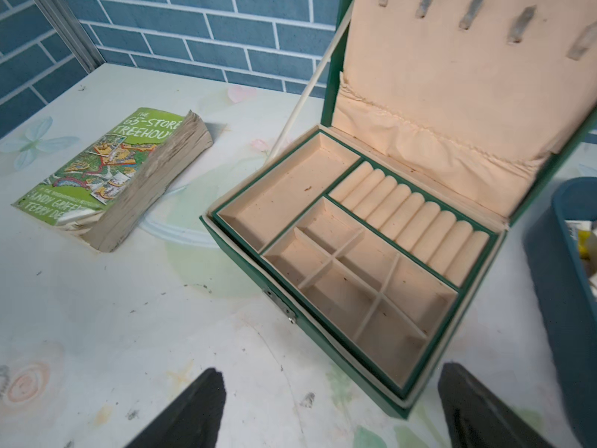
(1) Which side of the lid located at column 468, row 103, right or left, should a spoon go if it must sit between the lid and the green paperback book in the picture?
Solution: left
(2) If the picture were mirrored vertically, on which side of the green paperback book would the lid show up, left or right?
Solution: right
